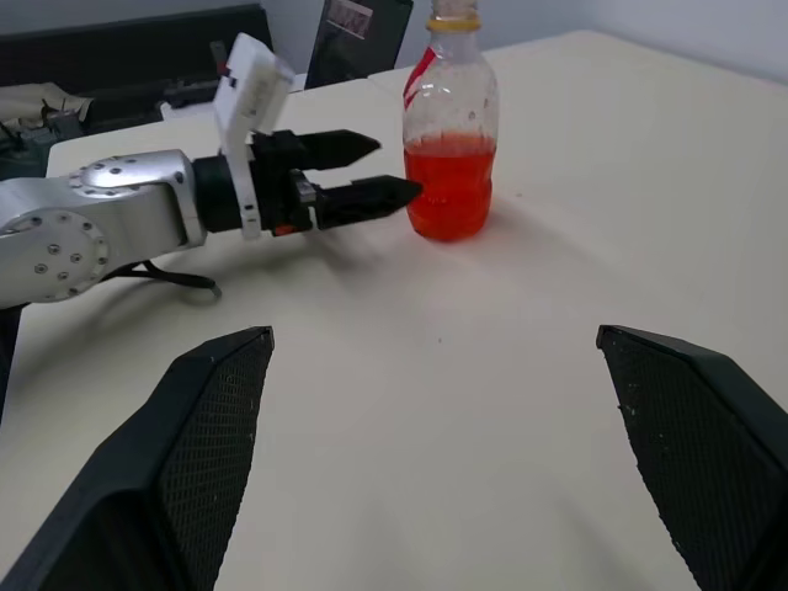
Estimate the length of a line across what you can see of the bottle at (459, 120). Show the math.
Physical size: about 6.0 cm
Edge pixels: (404, 120), (498, 120)
Apparent size = 498 - 404 = 94 px
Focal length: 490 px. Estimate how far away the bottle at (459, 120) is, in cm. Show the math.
Distance = focal length * physical size / apparent size = 490 * 6.0 / 94 = 31.3 cm
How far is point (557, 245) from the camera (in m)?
0.336
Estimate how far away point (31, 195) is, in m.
0.248
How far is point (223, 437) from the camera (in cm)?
7.4
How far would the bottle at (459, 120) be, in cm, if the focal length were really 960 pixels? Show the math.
Distance = focal length * physical size / apparent size = 960 * 6.0 / 94 = 61.3 cm
